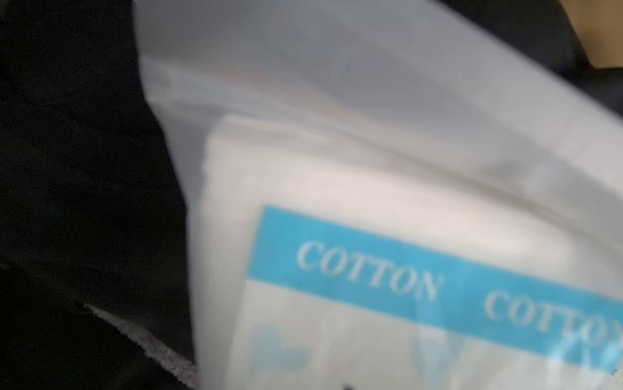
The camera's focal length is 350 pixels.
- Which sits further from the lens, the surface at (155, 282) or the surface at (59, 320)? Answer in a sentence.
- The surface at (59, 320) is further.
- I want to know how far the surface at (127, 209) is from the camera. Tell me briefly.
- Roughly 146 mm.
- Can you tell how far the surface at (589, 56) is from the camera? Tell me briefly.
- 152 mm from the camera.
